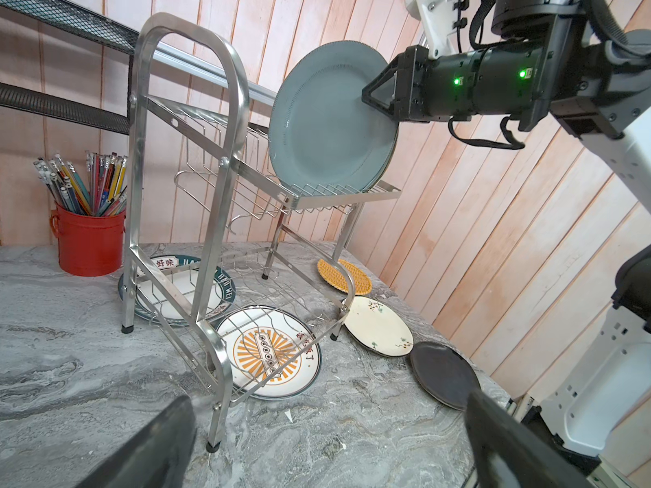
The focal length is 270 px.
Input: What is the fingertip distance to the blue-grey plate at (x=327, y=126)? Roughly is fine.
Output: about 35 cm
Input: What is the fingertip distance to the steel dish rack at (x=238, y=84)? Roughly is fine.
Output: about 24 cm
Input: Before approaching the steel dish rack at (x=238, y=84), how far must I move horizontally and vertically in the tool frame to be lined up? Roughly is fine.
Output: 7 cm to the left; 10 cm up
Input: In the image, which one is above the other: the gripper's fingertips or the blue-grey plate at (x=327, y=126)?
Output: the blue-grey plate at (x=327, y=126)
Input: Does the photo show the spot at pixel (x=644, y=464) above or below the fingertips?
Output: below
